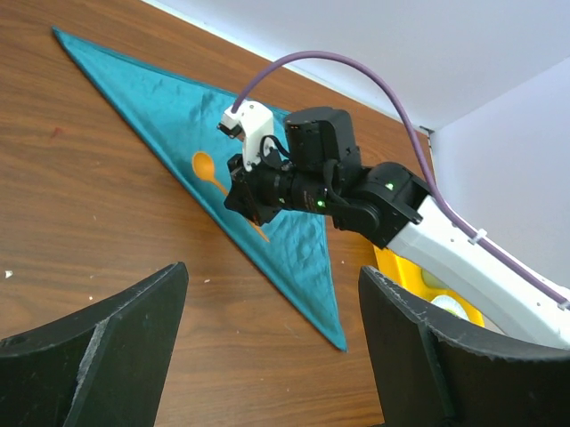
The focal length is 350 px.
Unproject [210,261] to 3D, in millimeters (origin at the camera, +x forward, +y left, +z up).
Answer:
(522, 121, -69)

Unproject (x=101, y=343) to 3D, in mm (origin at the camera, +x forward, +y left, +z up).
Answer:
(80, 44, -30)

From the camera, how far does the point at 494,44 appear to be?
74.9cm

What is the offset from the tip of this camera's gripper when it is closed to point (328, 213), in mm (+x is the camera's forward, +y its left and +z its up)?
(243, -50, 27)

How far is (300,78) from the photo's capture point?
766 mm

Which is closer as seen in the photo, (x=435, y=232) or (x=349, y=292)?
(x=435, y=232)

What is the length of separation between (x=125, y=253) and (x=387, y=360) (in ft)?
1.419

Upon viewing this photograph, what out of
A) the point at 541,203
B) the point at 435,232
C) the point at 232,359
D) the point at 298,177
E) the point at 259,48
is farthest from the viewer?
the point at 541,203

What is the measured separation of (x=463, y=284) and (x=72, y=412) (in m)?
0.346

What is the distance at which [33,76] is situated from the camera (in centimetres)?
46.0

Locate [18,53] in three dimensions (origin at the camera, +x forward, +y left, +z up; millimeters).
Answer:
(458, 363, 217)

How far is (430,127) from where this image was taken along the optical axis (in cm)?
104.4

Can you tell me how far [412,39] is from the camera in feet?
2.402

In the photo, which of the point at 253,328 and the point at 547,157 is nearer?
the point at 253,328

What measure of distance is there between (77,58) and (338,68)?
1.745 ft

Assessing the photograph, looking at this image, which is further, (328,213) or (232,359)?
(232,359)

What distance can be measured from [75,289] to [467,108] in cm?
101.0

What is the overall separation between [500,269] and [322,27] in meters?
0.588

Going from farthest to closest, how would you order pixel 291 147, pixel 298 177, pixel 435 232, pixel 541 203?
pixel 541 203, pixel 298 177, pixel 291 147, pixel 435 232

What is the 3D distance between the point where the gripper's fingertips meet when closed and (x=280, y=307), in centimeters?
43.6

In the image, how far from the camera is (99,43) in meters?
0.527

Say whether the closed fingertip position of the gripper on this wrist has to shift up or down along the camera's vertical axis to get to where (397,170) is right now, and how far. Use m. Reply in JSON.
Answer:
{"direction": "up", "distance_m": 0.073}

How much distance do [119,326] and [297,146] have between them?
0.304 m

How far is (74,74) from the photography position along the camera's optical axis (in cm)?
49.2

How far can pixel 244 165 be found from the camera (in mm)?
433

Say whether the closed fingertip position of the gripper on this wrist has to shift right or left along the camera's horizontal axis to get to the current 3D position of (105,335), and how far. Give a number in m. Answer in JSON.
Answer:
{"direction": "left", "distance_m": 0.036}

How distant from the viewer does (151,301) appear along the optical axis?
0.110 meters
